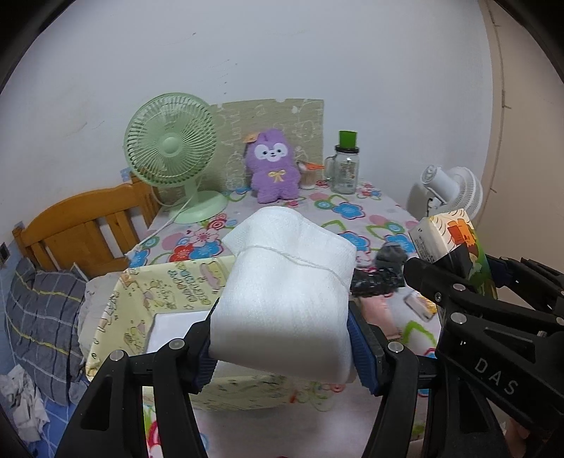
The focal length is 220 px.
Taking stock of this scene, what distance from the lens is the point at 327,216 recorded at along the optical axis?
0.522 meters

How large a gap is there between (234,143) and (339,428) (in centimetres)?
71.0

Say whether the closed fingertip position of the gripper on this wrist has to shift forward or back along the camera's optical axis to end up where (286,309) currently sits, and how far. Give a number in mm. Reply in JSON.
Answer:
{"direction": "back", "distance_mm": 40}

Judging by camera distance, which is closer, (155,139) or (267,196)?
(155,139)

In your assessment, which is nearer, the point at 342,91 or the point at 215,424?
the point at 215,424

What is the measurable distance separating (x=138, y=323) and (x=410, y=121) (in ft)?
3.316

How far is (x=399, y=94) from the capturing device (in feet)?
1.905

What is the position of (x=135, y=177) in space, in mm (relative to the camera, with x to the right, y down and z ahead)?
(-465, -214, 536)

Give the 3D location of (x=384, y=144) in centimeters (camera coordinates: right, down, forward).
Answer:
(38.2, -38.7, 69.8)

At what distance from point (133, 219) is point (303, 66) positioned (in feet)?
2.526

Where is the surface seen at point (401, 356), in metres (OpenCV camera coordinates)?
(0.044, 0.041, 0.066)

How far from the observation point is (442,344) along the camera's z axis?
0.197ft

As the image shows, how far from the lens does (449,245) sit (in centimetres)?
9.5

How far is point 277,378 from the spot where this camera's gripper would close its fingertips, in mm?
62

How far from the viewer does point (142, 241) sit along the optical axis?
455mm

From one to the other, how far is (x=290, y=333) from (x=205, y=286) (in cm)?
20.5

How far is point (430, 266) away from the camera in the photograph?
10.4cm

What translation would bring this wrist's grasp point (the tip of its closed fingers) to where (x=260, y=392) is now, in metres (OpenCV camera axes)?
(-0.019, 0.083, 0.015)

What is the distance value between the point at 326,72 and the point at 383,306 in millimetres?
680

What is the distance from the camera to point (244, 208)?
571mm

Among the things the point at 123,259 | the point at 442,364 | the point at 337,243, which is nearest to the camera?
the point at 442,364

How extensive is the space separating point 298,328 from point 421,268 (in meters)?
0.081

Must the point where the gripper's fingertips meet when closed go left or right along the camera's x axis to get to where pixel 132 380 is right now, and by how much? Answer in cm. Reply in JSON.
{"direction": "left", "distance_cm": 5.7}

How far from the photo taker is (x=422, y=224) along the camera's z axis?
108 millimetres

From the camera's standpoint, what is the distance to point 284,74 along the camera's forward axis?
1.656ft

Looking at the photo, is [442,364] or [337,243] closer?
[442,364]

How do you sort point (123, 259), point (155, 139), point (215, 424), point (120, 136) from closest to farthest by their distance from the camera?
point (215, 424) < point (155, 139) < point (120, 136) < point (123, 259)
